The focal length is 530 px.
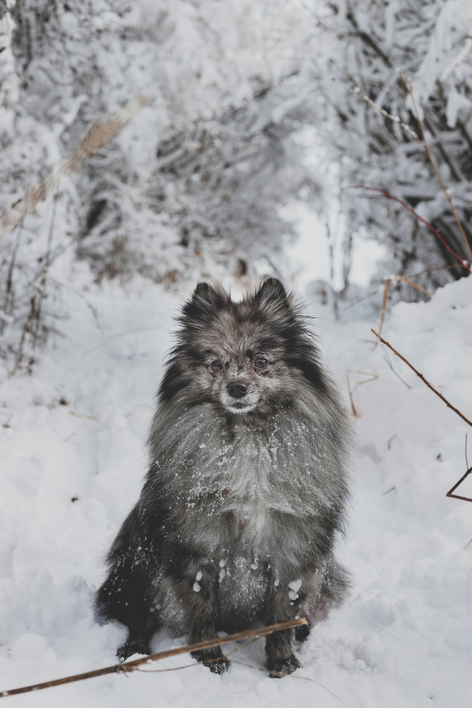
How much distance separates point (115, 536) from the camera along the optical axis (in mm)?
2923

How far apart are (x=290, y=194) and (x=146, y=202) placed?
20.0 feet

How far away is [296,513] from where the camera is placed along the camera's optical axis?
7.71ft

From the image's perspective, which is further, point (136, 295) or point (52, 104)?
point (136, 295)

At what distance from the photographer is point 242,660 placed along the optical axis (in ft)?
8.08

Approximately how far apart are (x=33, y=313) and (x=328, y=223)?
3438 millimetres

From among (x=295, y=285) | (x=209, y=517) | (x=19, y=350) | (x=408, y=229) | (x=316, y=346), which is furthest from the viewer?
(x=295, y=285)

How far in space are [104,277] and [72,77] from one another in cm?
423

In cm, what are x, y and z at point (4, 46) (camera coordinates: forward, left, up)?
(276, 122, 162)

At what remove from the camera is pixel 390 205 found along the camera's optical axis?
5993mm

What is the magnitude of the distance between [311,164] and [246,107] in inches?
108

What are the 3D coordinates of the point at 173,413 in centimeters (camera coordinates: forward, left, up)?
(261, 31, -29)

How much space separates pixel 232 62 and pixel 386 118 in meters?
3.69

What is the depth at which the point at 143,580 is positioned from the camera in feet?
8.38

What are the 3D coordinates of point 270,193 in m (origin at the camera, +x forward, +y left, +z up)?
(14.80, -0.97, 4.50)

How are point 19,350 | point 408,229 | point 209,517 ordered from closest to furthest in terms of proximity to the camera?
point 209,517, point 19,350, point 408,229

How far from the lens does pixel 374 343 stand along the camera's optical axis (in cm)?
485

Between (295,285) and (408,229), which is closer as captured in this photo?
(408,229)

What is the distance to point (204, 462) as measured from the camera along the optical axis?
2.42 m

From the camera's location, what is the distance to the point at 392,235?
19.7 ft

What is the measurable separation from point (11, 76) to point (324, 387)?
3.78 metres

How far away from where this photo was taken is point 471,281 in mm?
4514

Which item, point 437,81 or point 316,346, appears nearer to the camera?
point 316,346
